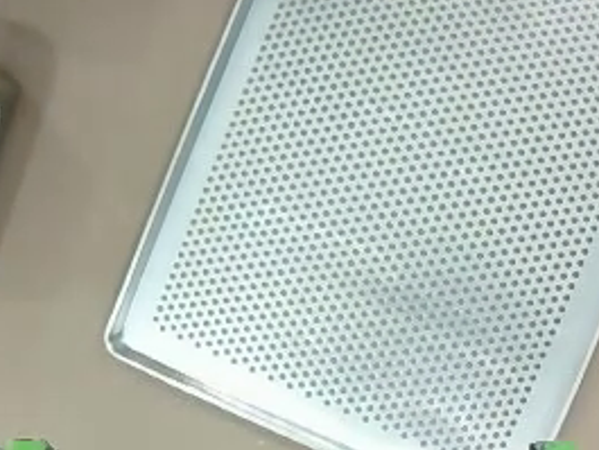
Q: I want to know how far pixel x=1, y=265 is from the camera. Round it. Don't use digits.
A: fifty-nine centimetres
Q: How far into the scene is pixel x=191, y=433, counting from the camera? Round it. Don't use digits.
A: fifty-six centimetres
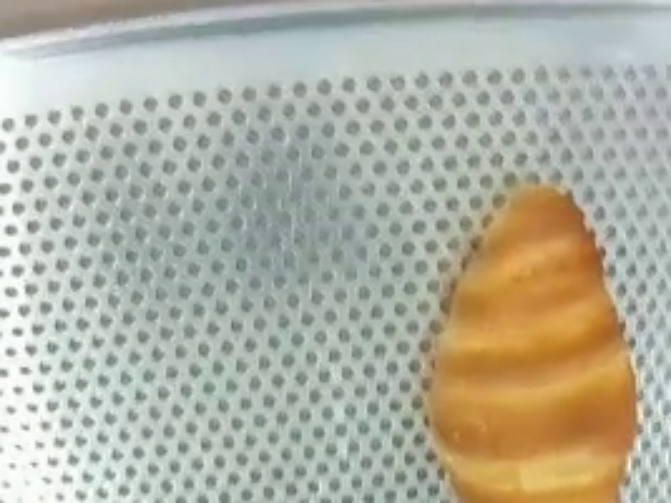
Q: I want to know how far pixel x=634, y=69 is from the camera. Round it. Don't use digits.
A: thirty-one centimetres
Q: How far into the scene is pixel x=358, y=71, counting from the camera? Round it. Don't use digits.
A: thirty centimetres
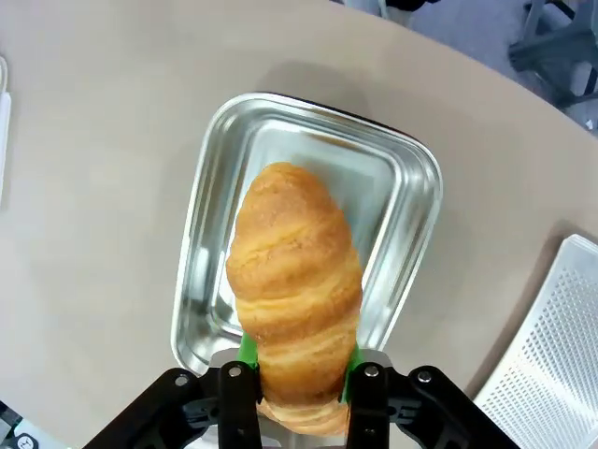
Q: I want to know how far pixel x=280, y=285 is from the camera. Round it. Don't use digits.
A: ten centimetres
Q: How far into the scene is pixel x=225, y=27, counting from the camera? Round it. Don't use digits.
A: twenty centimetres
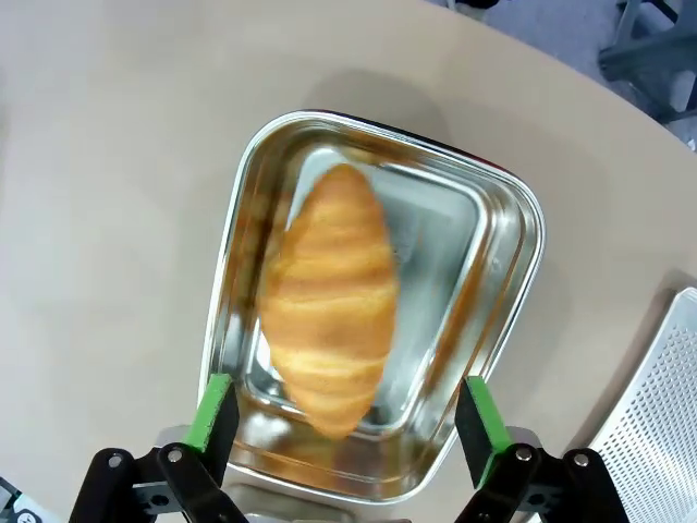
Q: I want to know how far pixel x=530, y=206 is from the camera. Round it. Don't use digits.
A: fourteen centimetres
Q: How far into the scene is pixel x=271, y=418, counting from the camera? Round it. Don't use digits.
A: twenty-three centimetres
